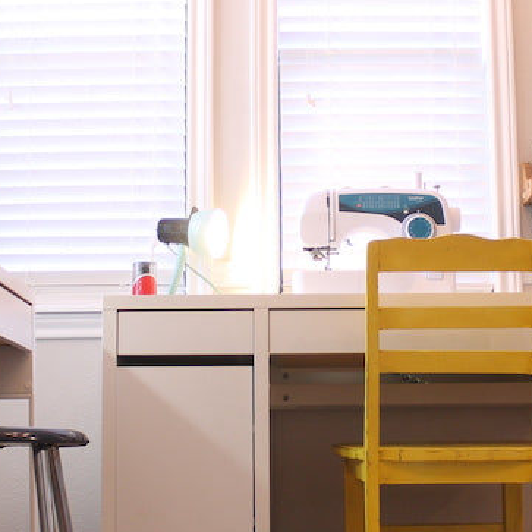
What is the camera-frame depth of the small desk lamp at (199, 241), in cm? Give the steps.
Edges: (213, 208), (213, 291)
True size across the view ≈ 22.1 cm
Size in pixels = 291 - 208 = 83 px
Focal length ≈ 1140 px
Depth = focal length * true size / size in pixels = 1140 * 22.1 / 83 = 303.5 cm
